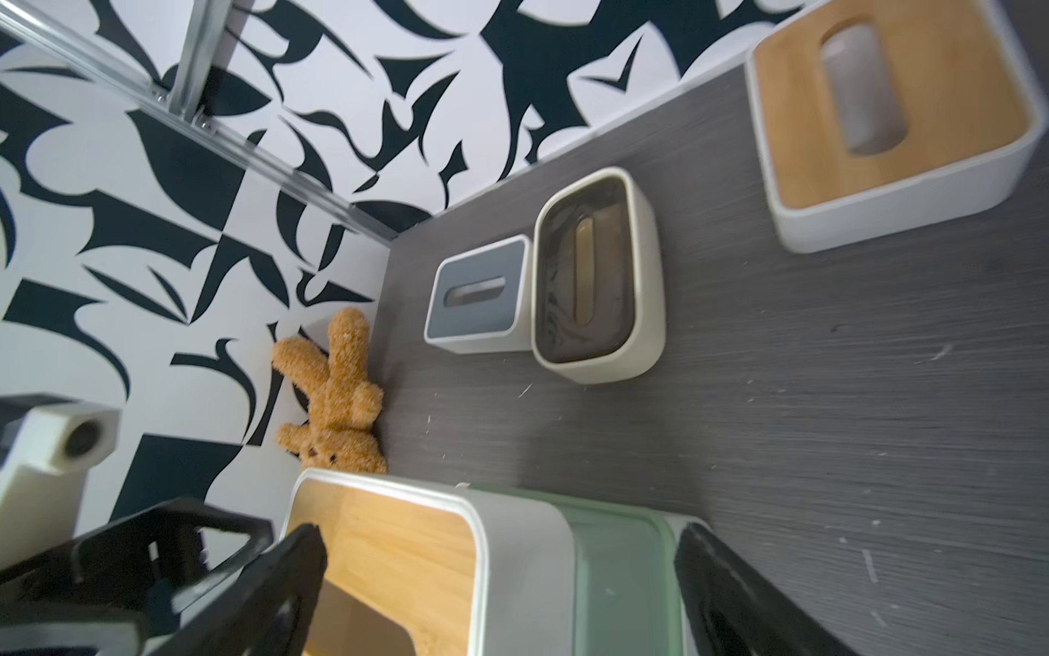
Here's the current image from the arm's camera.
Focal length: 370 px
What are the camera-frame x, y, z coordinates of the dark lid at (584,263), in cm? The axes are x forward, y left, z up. (37.2, -8.1, 6.4)
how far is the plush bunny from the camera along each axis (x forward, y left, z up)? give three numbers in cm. (58.6, 27.4, -16.6)
